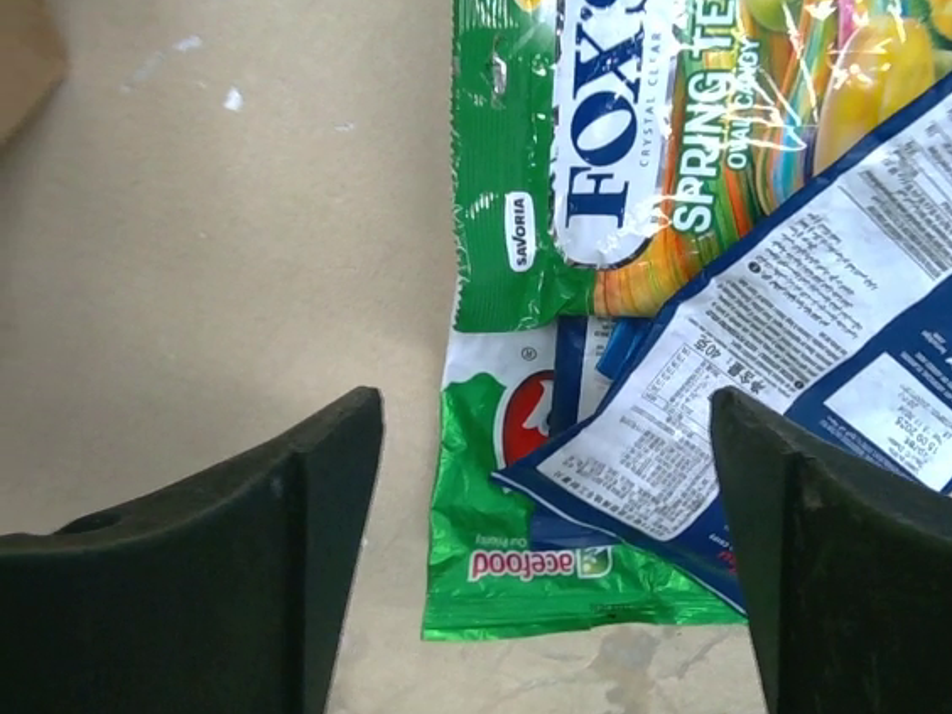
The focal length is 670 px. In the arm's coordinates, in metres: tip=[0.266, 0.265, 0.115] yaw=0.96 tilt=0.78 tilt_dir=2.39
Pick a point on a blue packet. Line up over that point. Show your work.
Blue packet: at (861, 375)
Going straight down, the gripper lands at: (516, 347)
Error right in the picture ≈ 0.105 m
Error up in the picture ≈ -0.006 m
Picture right, in the arm's axes = (cos(yaw), sin(yaw)) = (cos(0.96), sin(0.96)) = (0.574, 0.819)
Picture up, in the arm's axes = (-sin(yaw), cos(yaw)) = (-0.819, 0.574)
Move = error right * picture right + error up * picture up = 0.105 * (0.574, 0.819) + (-0.006) * (-0.819, 0.574) = (0.065, 0.083) m
Target = tip + move = (0.266, 0.265) + (0.065, 0.083) = (0.331, 0.348) m
Distance to move = sqrt(0.065^2 + 0.083^2) = 0.105 m
Lined up already (within 0.02 m)? 0.105 >= 0.02, so no
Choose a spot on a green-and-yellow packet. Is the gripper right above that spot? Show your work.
Green-and-yellow packet: at (625, 120)
Going straight down, the gripper lands at: (516, 347)
Error right in the picture ≈ 0.026 m
Error up in the picture ≈ 0.069 m
Picture right, in the arm's axes = (cos(yaw), sin(yaw)) = (cos(0.96), sin(0.96)) = (0.574, 0.819)
Picture up, in the arm's axes = (-sin(yaw), cos(yaw)) = (-0.819, 0.574)
Move = error right * picture right + error up * picture up = 0.026 * (0.574, 0.819) + 0.069 * (-0.819, 0.574) = (-0.042, 0.061) m
Target = tip + move = (0.266, 0.265) + (-0.042, 0.061) = (0.224, 0.326) m
Distance to move = sqrt((-0.042)^2 + 0.061^2) = 0.074 m
Lined up (within 0.02 m)? 0.074 >= 0.02, so no
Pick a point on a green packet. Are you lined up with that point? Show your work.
Green packet: at (540, 578)
Going straight down, the gripper lands at: (516, 347)
Error right in the picture ≈ 0.008 m
Error up in the picture ≈ -0.085 m
Picture right, in the arm's axes = (cos(yaw), sin(yaw)) = (cos(0.96), sin(0.96)) = (0.574, 0.819)
Picture up, in the arm's axes = (-sin(yaw), cos(yaw)) = (-0.819, 0.574)
Move = error right * picture right + error up * picture up = 0.008 * (0.574, 0.819) + (-0.085) * (-0.819, 0.574) = (0.074, -0.042) m
Target = tip + move = (0.266, 0.265) + (0.074, -0.042) = (0.340, 0.223) m
Distance to move = sqrt(0.074^2 + (-0.042)^2) = 0.085 m
Lined up (within 0.02 m)? 0.085 >= 0.02, so no
